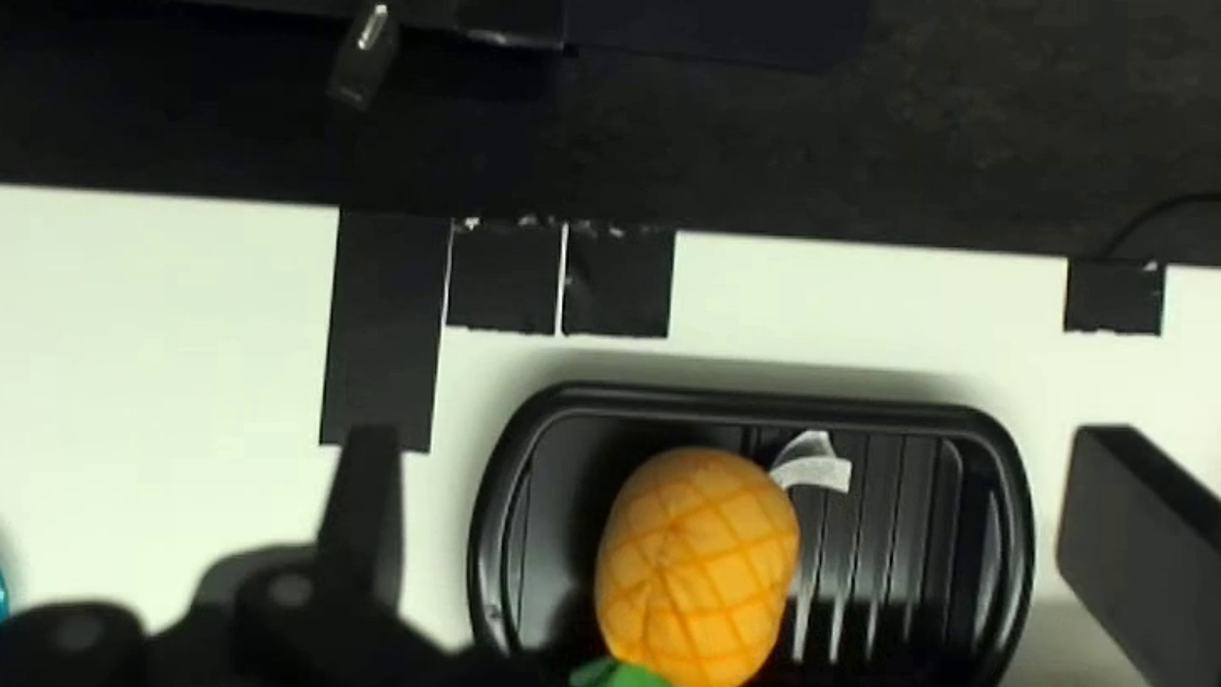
> ok so the black ribbed tray and the pineapple, which one is further away from the camera in this shot
the black ribbed tray
> Grasp planning: width of the pineapple?
~0.077 m
> How far from the camera would you say the white table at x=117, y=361 is?
~0.538 m
